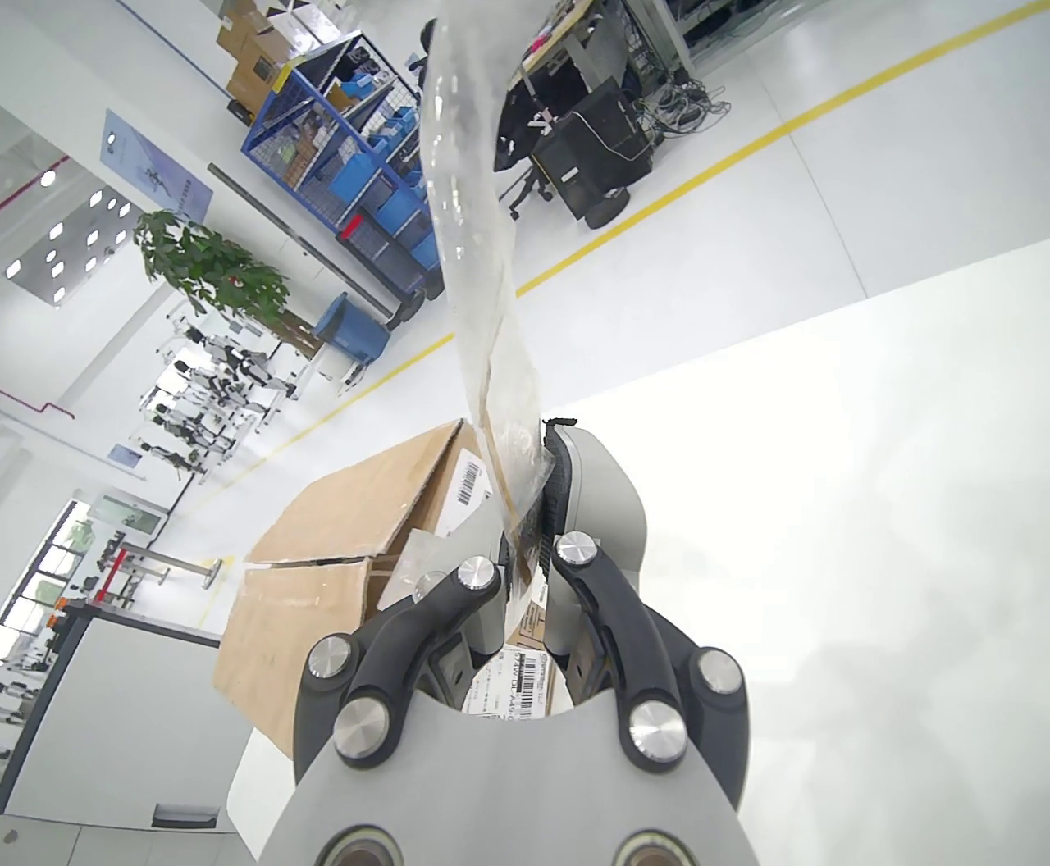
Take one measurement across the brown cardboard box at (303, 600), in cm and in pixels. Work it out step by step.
Physical size ≈ 25.1 cm
Endpoints: (237, 706), (404, 443)
Size in the image = √((404 - 237)² + (706 - 443)²) = 312 px
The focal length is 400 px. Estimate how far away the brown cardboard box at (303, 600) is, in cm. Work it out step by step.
Distance = focal length × physical size / size in the image = 400 × 25.1 / 312 = 32.2 cm
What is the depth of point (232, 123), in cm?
213.5
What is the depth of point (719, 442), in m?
0.34
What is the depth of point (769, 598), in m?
0.26
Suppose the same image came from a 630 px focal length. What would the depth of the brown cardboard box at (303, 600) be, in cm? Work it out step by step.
Distance = focal length × physical size / size in the image = 630 × 25.1 / 312 = 50.7 cm
